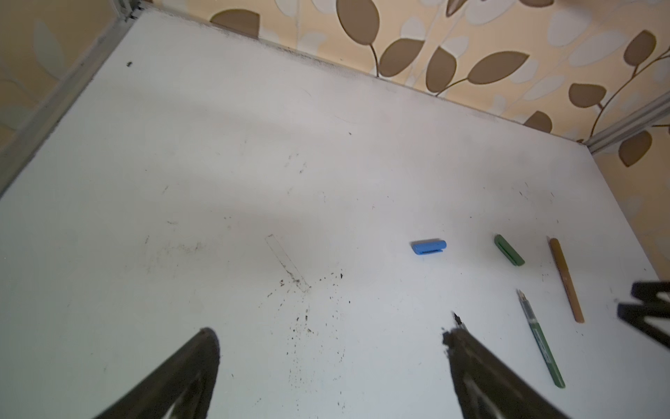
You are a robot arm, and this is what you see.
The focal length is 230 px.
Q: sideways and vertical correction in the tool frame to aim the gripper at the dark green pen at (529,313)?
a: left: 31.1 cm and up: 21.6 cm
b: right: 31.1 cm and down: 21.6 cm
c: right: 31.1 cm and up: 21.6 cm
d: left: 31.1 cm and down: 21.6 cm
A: b
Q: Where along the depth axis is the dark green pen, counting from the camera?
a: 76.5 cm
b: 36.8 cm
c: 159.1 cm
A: b
